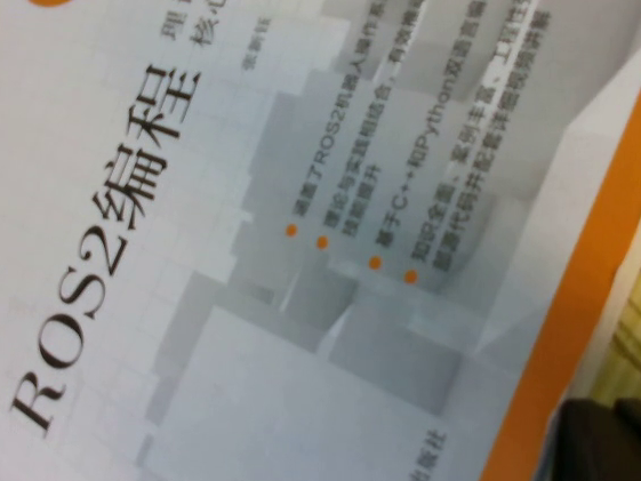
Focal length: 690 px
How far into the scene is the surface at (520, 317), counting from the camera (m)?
It's roughly 0.129 metres from the lens.

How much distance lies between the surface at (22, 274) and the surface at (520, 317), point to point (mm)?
Straight line: 130 millimetres.

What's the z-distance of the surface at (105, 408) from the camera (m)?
About 0.167 metres from the camera.

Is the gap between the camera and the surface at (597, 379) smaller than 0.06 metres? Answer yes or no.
no

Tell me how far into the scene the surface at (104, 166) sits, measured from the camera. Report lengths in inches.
Estimated at 7.1 inches.

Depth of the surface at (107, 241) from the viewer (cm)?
About 17.5 centimetres from the camera.

